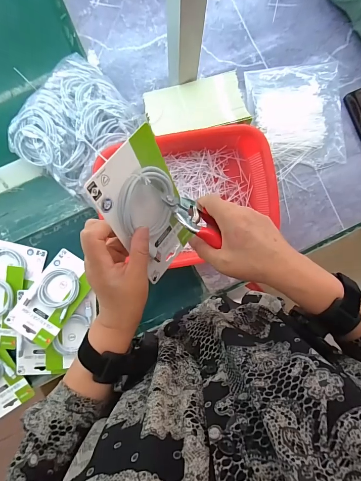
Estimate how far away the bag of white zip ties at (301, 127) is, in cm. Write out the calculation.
Edges: (270, 68), (280, 179)
Real span ~ 24.8 cm
Apparent span = sqrt((280 - 270)**2 + (179 - 68)**2) = 111 px
Focal length ~ 290 px
Distance = focal length * real span / apparent span = 290 * 24.8 / 111 = 64.8 cm
